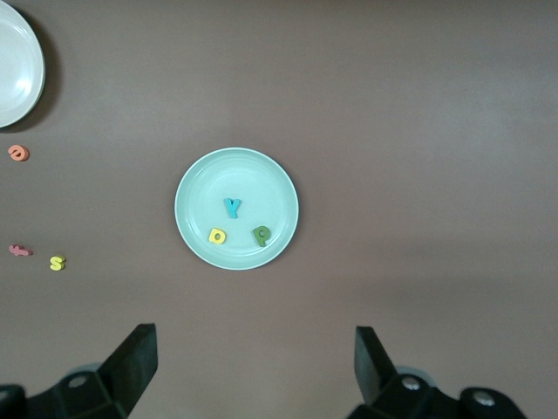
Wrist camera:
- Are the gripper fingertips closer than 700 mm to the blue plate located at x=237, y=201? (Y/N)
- Y.
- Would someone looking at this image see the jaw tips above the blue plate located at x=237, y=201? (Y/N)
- N.
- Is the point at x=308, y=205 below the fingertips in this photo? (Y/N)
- N.
